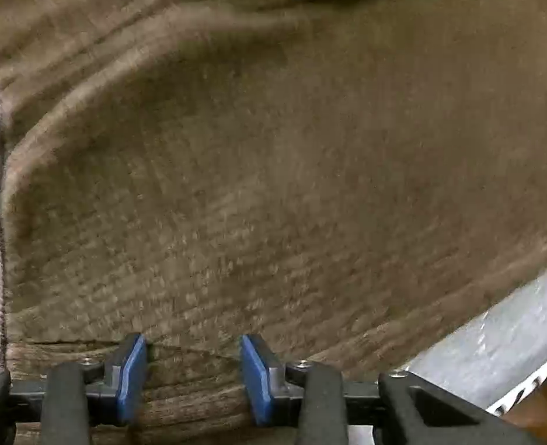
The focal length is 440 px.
Input: Is the point at (240,286) more remote from the camera than the point at (230,89)? Format: JSON
Output: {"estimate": false}
Input: how far away is the point at (230,89) from the point at (136,66)
(Unit: mm) Format: JSON
Output: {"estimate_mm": 49}
Input: Tell me if the point at (136,66) is nearer to the camera than 400 mm. Format: JSON
Output: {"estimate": true}
